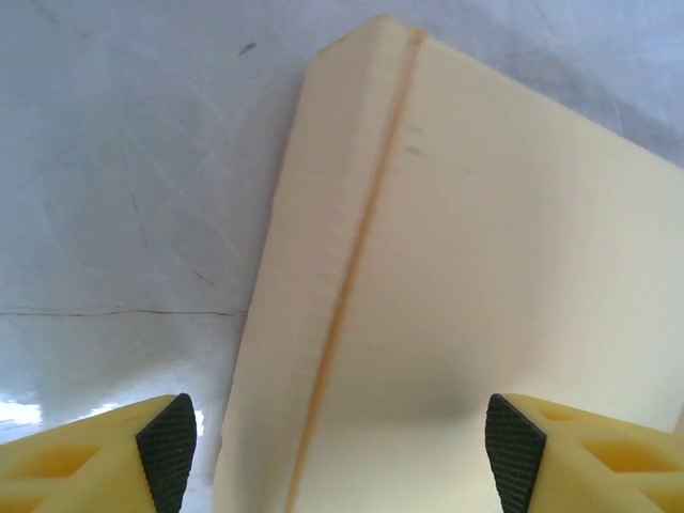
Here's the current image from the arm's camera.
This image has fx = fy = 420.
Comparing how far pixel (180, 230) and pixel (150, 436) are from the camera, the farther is pixel (180, 230).
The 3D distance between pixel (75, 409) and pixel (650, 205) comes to 6 in.
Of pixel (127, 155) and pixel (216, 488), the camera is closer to pixel (127, 155).
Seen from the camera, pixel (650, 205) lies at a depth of 4 in.
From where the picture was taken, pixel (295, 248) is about 3 in away.
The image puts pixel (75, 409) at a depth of 4 in.
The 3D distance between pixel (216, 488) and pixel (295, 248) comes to 3 in.
